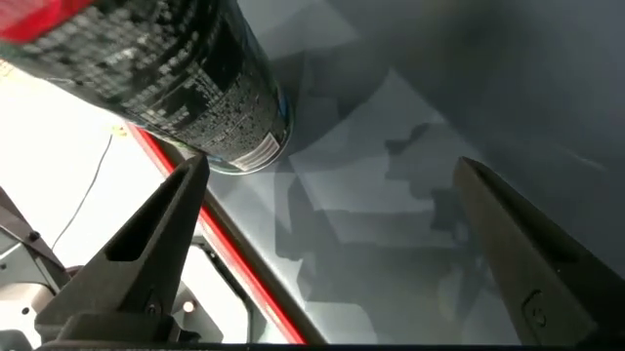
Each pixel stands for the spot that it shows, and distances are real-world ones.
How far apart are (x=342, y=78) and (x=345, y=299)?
5.79 inches

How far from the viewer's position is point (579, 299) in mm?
67

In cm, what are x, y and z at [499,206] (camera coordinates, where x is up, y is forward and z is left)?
(-0.9, 9.6, -5.6)

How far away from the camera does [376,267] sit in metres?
0.20

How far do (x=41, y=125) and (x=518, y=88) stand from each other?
62.15 inches

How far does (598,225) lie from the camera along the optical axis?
0.631 ft

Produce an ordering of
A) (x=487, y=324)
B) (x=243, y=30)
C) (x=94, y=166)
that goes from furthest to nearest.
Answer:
(x=94, y=166), (x=487, y=324), (x=243, y=30)

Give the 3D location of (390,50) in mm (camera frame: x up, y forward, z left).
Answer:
(88, 223, -55)

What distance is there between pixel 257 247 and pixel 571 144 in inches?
8.33

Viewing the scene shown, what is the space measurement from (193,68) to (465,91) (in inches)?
7.20

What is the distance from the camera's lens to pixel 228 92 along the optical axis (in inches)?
4.69

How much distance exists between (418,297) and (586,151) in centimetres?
14.1

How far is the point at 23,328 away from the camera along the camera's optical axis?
0.31 meters

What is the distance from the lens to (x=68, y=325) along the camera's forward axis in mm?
60

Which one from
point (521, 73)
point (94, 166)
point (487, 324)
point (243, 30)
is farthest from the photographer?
point (94, 166)

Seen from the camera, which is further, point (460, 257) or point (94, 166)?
point (94, 166)

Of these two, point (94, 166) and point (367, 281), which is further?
point (94, 166)

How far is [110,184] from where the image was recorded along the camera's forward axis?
1.17 meters

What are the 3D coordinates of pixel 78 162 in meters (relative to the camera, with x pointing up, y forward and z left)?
(0.048, 1.199, 0.883)

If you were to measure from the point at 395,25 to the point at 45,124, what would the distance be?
149.5 cm

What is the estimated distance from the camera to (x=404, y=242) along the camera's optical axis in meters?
0.20

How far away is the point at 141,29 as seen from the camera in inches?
3.04

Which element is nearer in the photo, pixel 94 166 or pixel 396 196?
pixel 396 196
